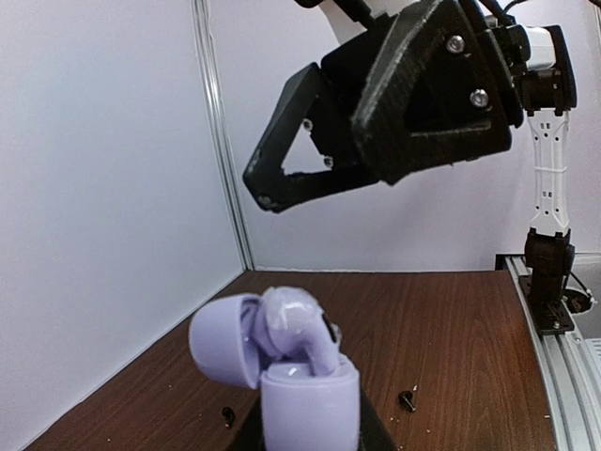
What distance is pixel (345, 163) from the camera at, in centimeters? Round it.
15 cm

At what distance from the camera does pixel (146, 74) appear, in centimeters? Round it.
62 cm

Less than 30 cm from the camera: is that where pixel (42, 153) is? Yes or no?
No

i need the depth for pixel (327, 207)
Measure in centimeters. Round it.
81 cm

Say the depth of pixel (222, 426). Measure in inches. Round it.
14 in

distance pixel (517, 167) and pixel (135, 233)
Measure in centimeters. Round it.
85 cm

